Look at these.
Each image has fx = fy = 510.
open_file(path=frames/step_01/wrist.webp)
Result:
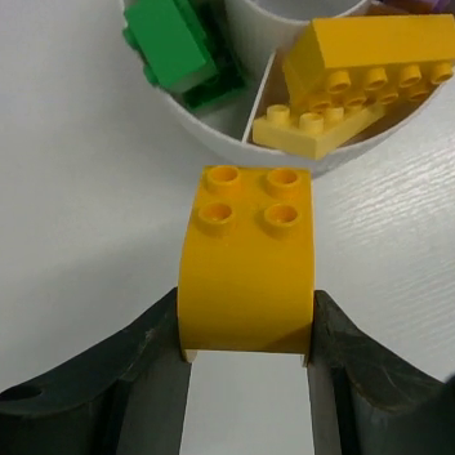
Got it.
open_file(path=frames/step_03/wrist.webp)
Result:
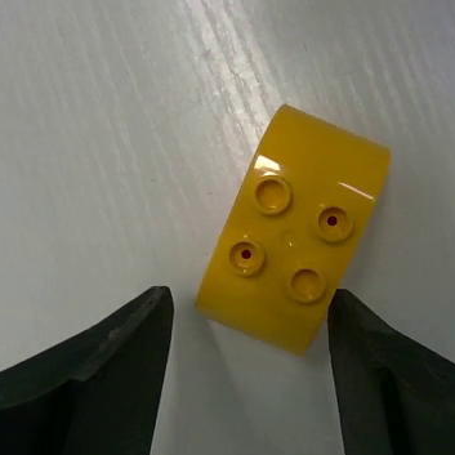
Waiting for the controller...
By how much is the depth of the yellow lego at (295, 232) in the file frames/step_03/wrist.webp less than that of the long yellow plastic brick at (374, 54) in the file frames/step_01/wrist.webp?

5.4 centimetres

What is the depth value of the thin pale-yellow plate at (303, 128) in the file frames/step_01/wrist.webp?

19.9 centimetres

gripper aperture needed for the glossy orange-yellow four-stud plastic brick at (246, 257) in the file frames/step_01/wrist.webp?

3.2 centimetres

